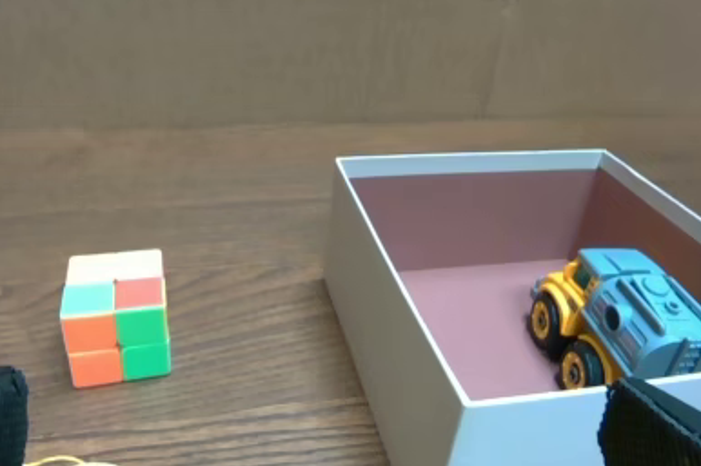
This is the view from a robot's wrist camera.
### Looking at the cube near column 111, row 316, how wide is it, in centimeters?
4.9 cm

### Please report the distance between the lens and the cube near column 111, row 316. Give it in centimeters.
28.4 cm

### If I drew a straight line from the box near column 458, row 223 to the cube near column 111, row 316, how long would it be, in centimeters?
23.2 cm

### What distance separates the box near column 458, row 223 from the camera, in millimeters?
403 mm

